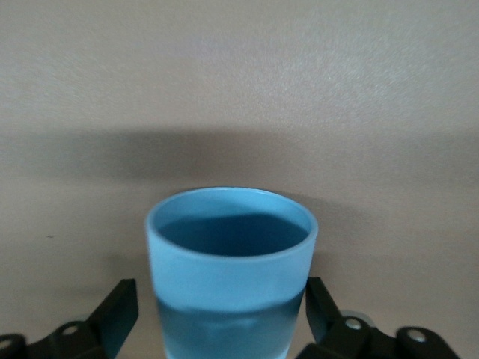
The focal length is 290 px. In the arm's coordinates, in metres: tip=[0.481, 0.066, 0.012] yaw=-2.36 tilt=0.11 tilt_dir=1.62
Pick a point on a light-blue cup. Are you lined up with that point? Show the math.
Light-blue cup: at (232, 248)
Spot straight below the gripper: (222, 286)
Gap right in the image: about 0.004 m
Gap up in the image: about 0.014 m
Image right, in the arm's axes = (cos(yaw), sin(yaw)) = (cos(-2.36), sin(-2.36)) = (-0.710, -0.704)
Image up, in the arm's axes = (-sin(yaw), cos(yaw)) = (0.704, -0.710)
Move = gap right * image right + gap up * image up = 0.004 * (-0.710, -0.704) + 0.014 * (0.704, -0.710) = (0.007, -0.013) m
New position = tip + move = (0.481, 0.066) + (0.007, -0.013) = (0.488, 0.053) m
Length of the move = sqrt(0.007^2 + (-0.013)^2) = 0.015 m
Lined up (within 0.02 m)? 0.015 < 0.02, so yes
